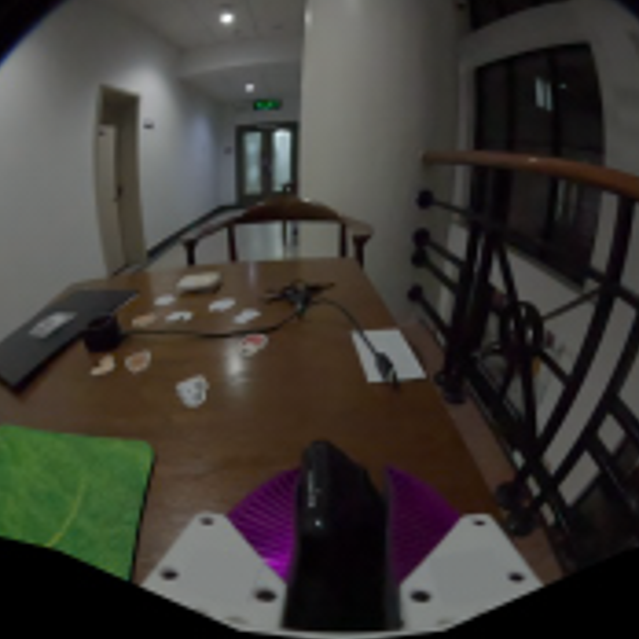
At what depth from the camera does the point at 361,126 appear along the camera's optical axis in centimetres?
124.1

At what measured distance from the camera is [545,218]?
3.352 m

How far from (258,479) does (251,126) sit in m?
7.088

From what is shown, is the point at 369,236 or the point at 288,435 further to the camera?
the point at 369,236

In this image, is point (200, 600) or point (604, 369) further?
point (604, 369)

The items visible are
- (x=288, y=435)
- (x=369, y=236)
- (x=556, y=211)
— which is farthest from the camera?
(x=556, y=211)

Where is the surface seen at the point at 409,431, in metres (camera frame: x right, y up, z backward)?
(0.073, -0.090, -0.243)

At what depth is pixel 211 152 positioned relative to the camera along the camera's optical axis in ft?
17.802

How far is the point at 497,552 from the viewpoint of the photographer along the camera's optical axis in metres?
0.066

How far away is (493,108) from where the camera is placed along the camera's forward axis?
3.786m

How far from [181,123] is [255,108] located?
2.372 metres

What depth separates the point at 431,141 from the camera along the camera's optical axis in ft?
4.113

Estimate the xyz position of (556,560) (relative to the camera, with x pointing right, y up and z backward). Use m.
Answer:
(0.577, -0.577, -0.437)

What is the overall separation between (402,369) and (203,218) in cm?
611.4

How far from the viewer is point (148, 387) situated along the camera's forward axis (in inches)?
11.49

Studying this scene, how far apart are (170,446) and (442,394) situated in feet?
3.717

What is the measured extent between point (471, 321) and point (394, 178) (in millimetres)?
725

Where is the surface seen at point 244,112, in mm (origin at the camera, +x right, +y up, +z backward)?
(-1643, 4399, -5565)

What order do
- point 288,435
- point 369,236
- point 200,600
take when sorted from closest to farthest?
1. point 200,600
2. point 288,435
3. point 369,236

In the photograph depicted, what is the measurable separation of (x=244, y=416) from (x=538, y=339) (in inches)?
29.18

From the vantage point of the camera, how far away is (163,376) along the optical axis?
0.310 meters

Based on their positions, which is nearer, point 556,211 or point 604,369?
point 604,369

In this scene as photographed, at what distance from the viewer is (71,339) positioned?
37.2cm
